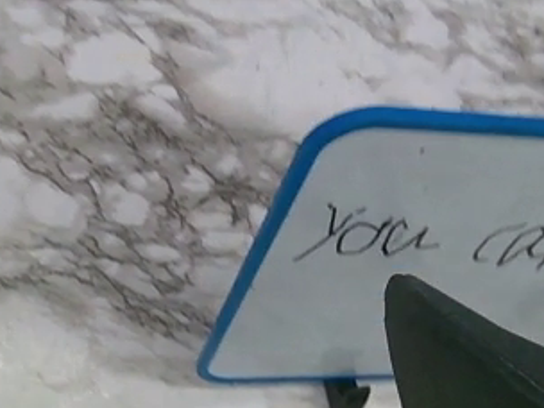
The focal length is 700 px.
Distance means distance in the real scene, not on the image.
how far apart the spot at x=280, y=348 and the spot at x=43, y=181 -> 16.6 cm
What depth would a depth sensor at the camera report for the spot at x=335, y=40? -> 49.1 cm
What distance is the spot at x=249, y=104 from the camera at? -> 45.4 cm
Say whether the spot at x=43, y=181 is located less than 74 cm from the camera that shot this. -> Yes
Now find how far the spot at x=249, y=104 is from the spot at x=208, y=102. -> 2.7 cm
